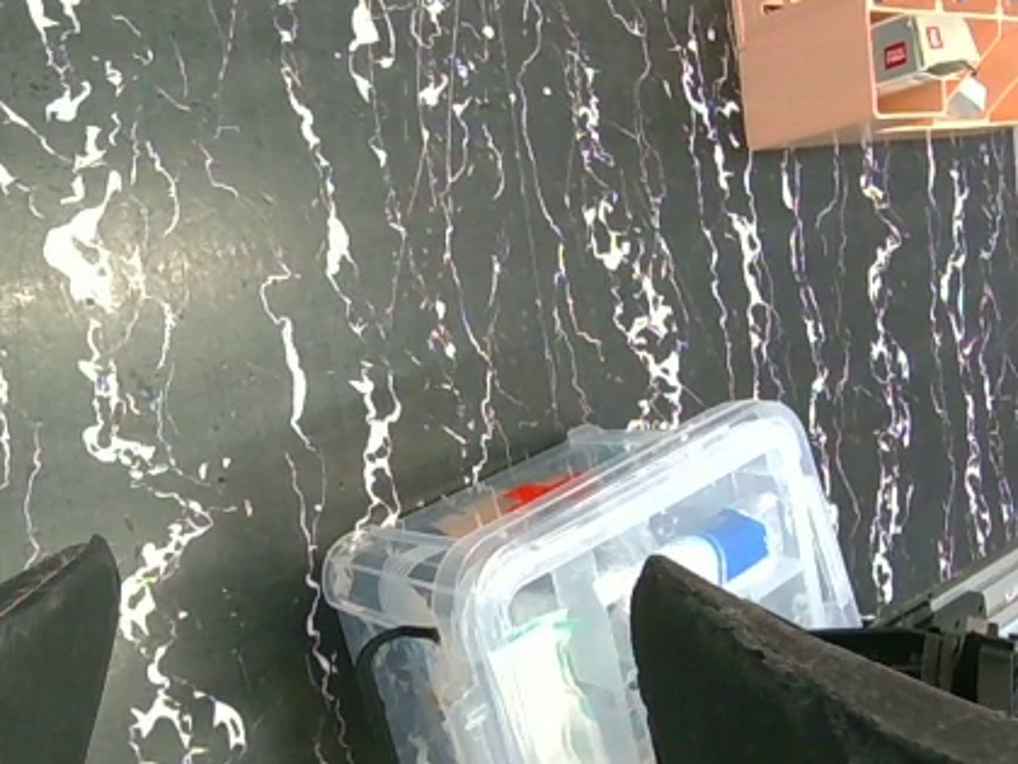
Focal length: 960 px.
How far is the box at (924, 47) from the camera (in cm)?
55.7
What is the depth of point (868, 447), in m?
0.728
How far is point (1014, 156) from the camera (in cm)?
83.9
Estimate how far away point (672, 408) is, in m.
0.601
